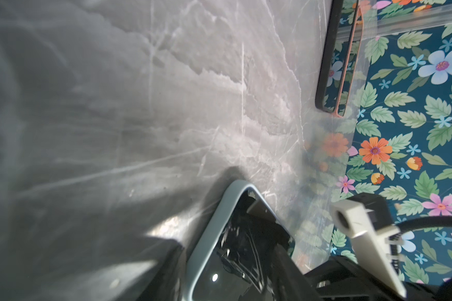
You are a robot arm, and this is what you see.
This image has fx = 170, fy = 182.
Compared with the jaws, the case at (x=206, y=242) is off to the left.
